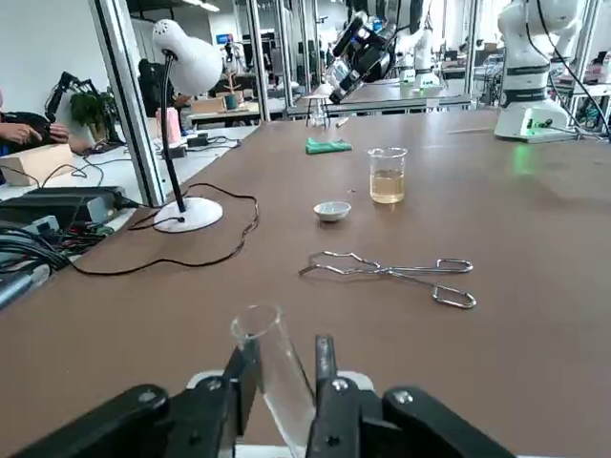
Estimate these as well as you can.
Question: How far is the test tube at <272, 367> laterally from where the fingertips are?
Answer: 0.4 centimeters left.

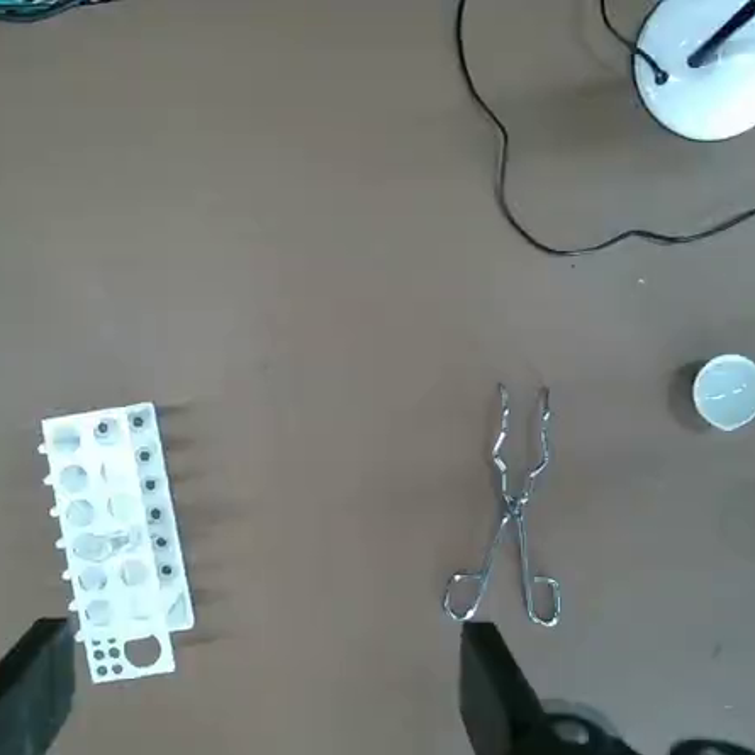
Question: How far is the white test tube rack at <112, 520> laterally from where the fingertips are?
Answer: 15.6 centimeters left.

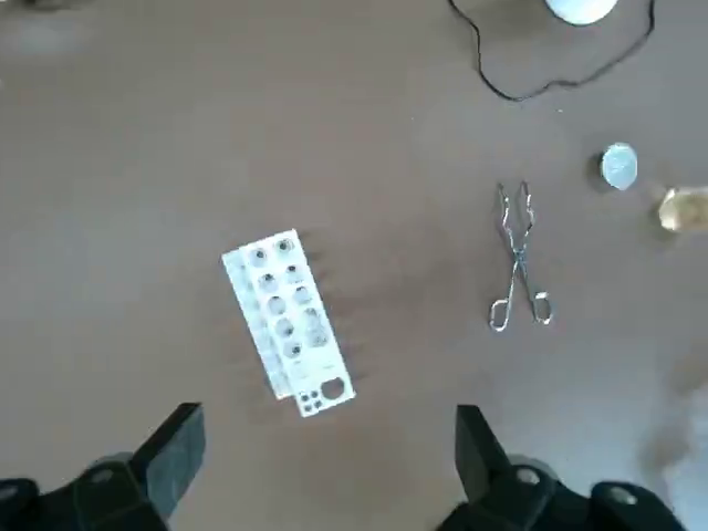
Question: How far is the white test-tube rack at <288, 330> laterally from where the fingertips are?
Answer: 7.9 centimeters left.

